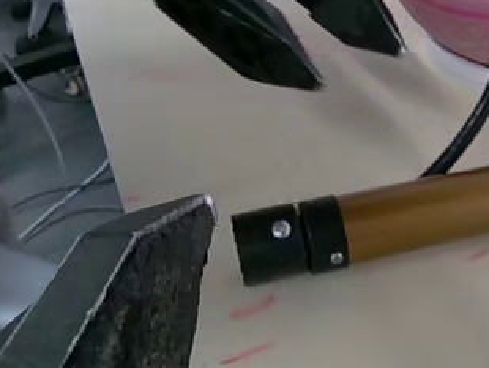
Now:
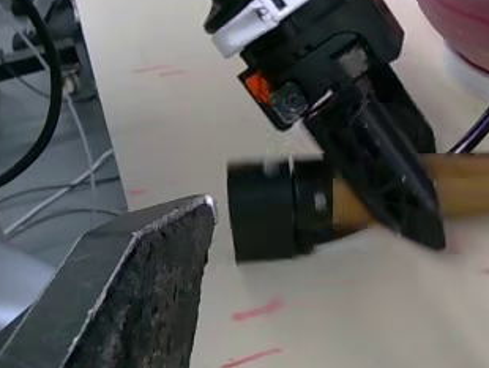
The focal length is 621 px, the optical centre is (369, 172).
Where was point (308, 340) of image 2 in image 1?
[302, 332]
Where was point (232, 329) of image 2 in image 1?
[231, 327]
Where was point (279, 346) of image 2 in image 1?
[275, 340]
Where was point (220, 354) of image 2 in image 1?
[218, 351]
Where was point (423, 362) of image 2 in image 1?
[411, 348]
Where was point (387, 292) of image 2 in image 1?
[376, 283]
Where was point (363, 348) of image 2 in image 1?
[354, 337]
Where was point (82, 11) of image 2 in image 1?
[76, 21]
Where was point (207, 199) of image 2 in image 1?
on the gripper
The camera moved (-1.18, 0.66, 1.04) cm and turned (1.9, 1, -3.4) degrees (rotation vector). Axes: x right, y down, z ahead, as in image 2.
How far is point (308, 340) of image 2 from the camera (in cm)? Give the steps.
Match in image 1: (302, 332)
Lens distortion: small
Corrected for the turn = (302, 332) rotated by (-1.9, -1, 3.4) degrees = (280, 350)
Shift in x = 280 − 308 = -28 px
Pixels from centre = 280 − 369 = -89 px
Depth = (focal length × move right − pixels from centre × move ahead) / shift = (621 × (-1.18) − (-89) × 1.04) / (-28) = (-732.78 − (-92.56)) / (-28) = -640.22 / (-28) = 22.9 cm
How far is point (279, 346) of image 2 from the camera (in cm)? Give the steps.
Match in image 1: (275, 340)
Lens distortion: small
Corrected for the turn = (275, 340) rotated by (-1.9, -1, 3.4) degrees = (252, 357)
Shift in x = 252 − 279 = -27 px
Pixels from centre = 252 − 369 = -117 px
Depth = (focal length × move right − pixels from centre × move ahead) / shift = (621 × (-1.18) − (-117) × 1.04) / (-27) = (-732.78 − (-121.68)) / (-27) = -611.1 / (-27) = 22.6 cm
